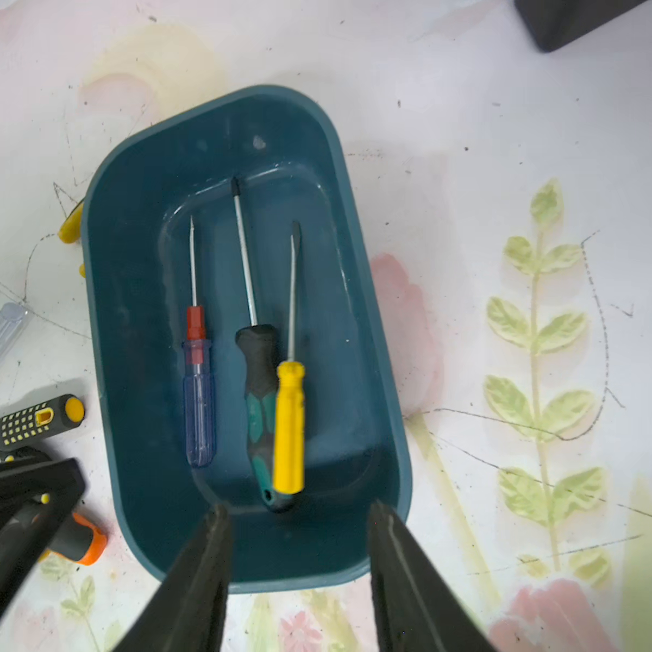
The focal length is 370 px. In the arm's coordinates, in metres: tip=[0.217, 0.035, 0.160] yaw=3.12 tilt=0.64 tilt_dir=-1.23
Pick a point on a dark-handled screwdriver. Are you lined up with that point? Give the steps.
Dark-handled screwdriver: at (56, 415)
Where the gripper would land if lowered straight down: (355, 435)
Offset right in the picture ≈ -0.217 m
Offset up in the picture ≈ 0.006 m
Picture right, in the arm's axes = (cos(yaw), sin(yaw)) = (cos(3.12), sin(3.12)) = (-1.000, 0.022)
Picture up, in the arm's axes = (-sin(yaw), cos(yaw)) = (-0.022, -1.000)
Move = offset right × picture right + offset up × picture up = -0.217 × (-1.000, 0.022) + 0.006 × (-0.022, -1.000) = (0.217, -0.011) m
Goal = tip + move = (0.217, 0.035) + (0.217, -0.011) = (0.434, 0.024) m
Distance to move = √(0.217² + (-0.011)²) = 0.217 m
Lined up (within 0.02 m)? 0.217 ≥ 0.02, so no
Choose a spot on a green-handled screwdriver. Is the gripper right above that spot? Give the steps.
Green-handled screwdriver: at (255, 338)
Where the gripper would land if lowered straight down: (355, 435)
Offset right in the picture ≈ -0.062 m
Offset up in the picture ≈ 0.059 m
Picture right, in the arm's axes = (cos(yaw), sin(yaw)) = (cos(3.12), sin(3.12)) = (-1.000, 0.022)
Picture up, in the arm's axes = (-sin(yaw), cos(yaw)) = (-0.022, -1.000)
Move = offset right × picture right + offset up × picture up = -0.062 × (-1.000, 0.022) + 0.059 × (-0.022, -1.000) = (0.061, -0.060) m
Goal = tip + move = (0.217, 0.035) + (0.061, -0.060) = (0.278, -0.025) m
Distance to move = √(0.061² + (-0.060)²) = 0.086 m
Lined up (within 0.02 m)? 0.086 ≥ 0.02, so no
